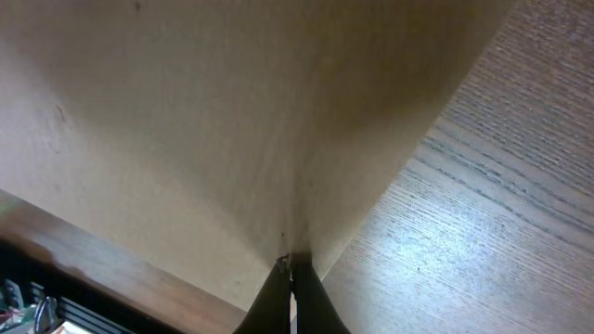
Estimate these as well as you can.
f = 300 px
Query: Find the distance between the spot at pixel (496, 211) and the camera. In cm, please.
Result: The camera sees the spot at pixel (496, 211) at a depth of 17.6 cm.
Query: Find the distance between the spot at pixel (403, 295) and the camera. In cm, please.
Result: The camera sees the spot at pixel (403, 295) at a depth of 22.8 cm.
Query: Find the distance between the spot at pixel (78, 235) and the camera. In cm, please.
Result: The camera sees the spot at pixel (78, 235) at a depth of 30.9 cm.
Query: Find the distance between the spot at pixel (577, 196) and the camera. In cm, please.
Result: The camera sees the spot at pixel (577, 196) at a depth of 16.0 cm.
Query: Find the distance between the spot at pixel (96, 299) and the camera. In cm, please.
Result: The camera sees the spot at pixel (96, 299) at a depth of 36.1 cm.
